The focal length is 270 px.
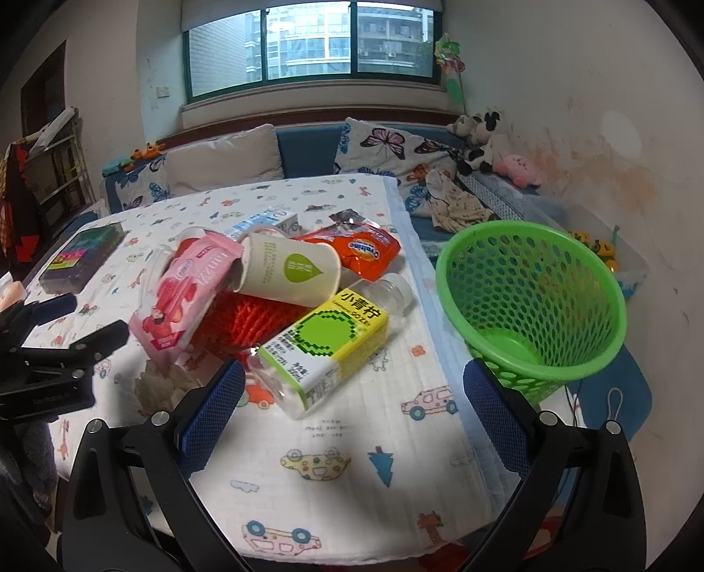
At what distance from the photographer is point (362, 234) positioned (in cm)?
30.3

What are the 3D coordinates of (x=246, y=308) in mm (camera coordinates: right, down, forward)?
(-93, 21, 223)

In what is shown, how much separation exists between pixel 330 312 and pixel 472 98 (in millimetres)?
1731

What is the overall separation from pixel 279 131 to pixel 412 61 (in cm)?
135.0

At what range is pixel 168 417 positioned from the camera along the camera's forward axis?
6.2cm

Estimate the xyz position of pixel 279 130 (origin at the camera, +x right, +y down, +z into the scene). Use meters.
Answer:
(-0.371, -0.765, 1.161)

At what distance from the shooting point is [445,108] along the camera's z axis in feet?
5.525

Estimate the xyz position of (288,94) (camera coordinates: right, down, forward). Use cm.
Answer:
(-46.5, -134.9, 155.1)

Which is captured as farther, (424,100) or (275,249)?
(424,100)

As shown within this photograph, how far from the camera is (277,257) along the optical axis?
210mm

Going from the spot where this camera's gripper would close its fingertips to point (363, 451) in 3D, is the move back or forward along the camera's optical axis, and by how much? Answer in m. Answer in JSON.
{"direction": "forward", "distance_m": 0.045}

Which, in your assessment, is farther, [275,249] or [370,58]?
[370,58]

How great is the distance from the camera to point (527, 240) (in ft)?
1.189

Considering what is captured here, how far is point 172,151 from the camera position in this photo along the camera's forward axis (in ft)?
3.349

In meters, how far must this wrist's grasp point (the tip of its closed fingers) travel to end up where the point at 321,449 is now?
0.102

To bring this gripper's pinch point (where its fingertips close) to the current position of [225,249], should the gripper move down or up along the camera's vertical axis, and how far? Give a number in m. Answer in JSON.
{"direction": "up", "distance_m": 0.066}

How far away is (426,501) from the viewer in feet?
0.461

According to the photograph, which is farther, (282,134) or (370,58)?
(370,58)

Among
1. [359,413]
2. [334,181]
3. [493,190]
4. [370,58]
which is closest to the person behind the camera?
[359,413]

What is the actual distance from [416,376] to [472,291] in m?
0.252

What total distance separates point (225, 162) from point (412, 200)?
0.872m

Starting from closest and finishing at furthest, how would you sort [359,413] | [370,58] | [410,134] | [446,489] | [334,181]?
[446,489] → [359,413] → [334,181] → [410,134] → [370,58]

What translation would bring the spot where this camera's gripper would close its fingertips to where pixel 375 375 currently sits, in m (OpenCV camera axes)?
(0.017, 0.043, 0.098)

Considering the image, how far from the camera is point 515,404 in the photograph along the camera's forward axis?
72 mm

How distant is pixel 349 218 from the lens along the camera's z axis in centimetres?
33.3

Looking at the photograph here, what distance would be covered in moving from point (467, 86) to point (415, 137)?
0.712 m

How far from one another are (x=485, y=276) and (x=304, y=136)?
3.717ft
